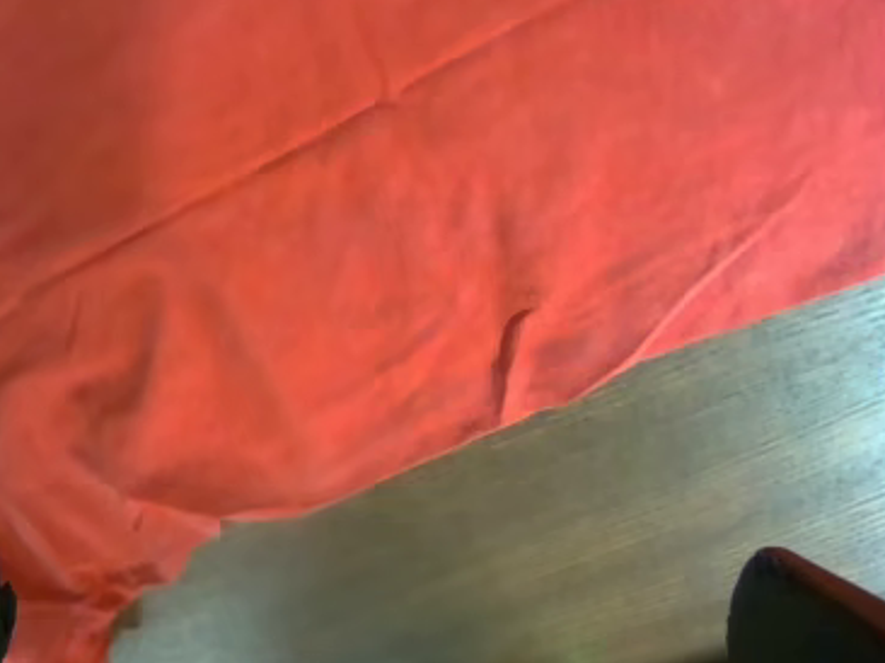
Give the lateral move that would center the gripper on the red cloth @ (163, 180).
left by 81 millimetres
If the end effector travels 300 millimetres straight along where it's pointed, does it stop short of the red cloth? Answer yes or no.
no
